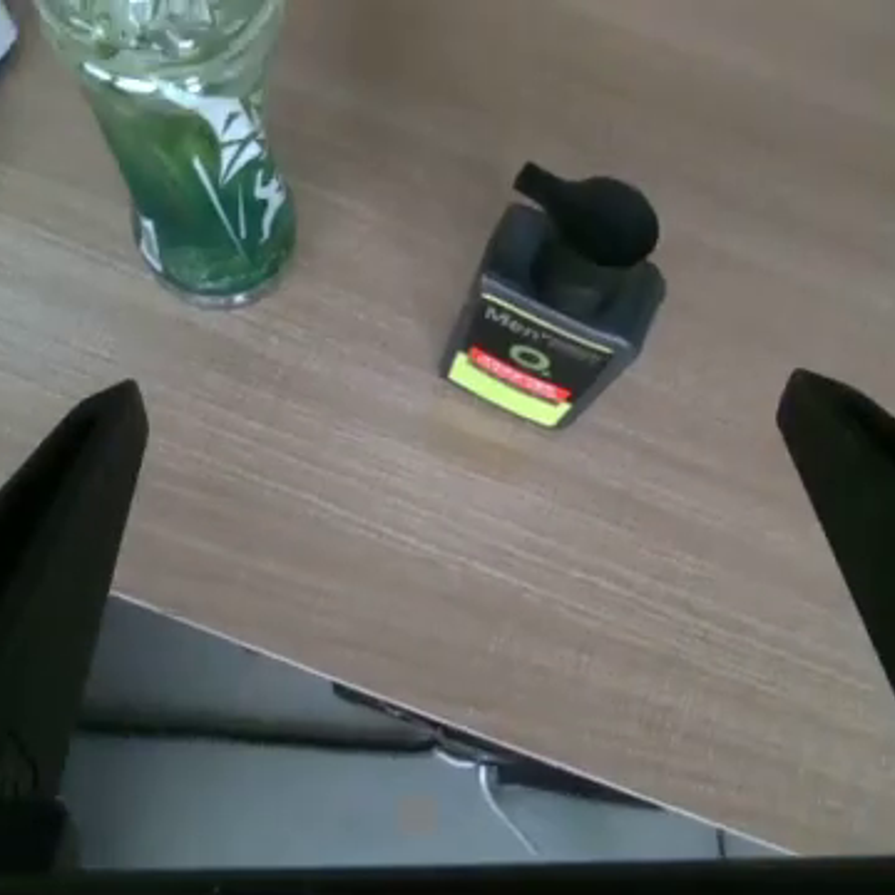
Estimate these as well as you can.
the black pump bottle at (x=560, y=297) width across	2.7 inches
direct distance the black pump bottle at (x=560, y=297)–the green bottle at (x=192, y=137)	5.5 inches
